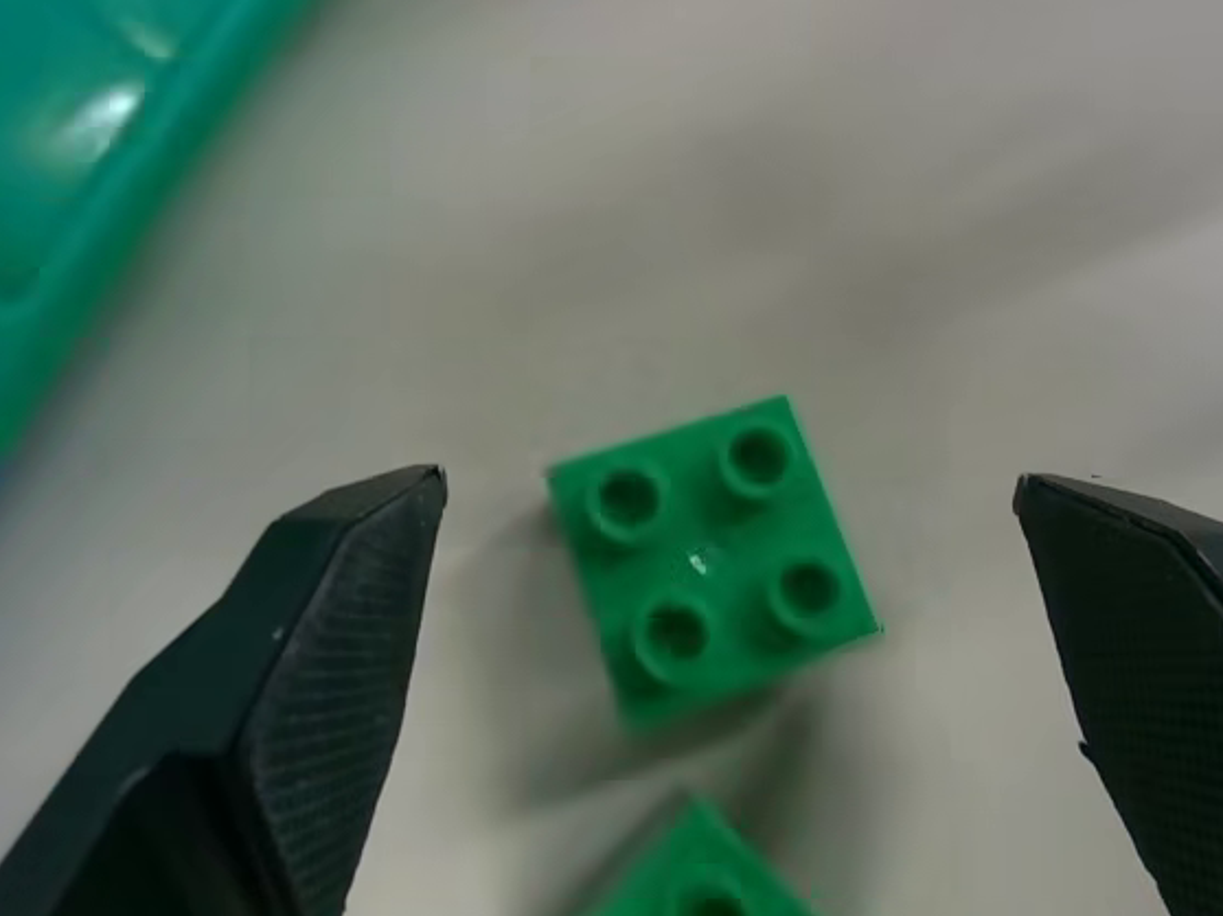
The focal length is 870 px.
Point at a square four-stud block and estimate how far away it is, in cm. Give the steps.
Location: (713, 562)
Endpoints: (655, 434), (756, 686)
Size in pixels = √((756 − 655)² + (686 − 434)²) = 271 px
Real size ≈ 3.3 cm
Depth = focal length × real size ÷ size in pixels = 870 × 3.3 ÷ 271 = 10.6 cm
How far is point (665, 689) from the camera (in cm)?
10.2
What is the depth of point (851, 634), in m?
0.103
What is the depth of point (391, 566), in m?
0.082
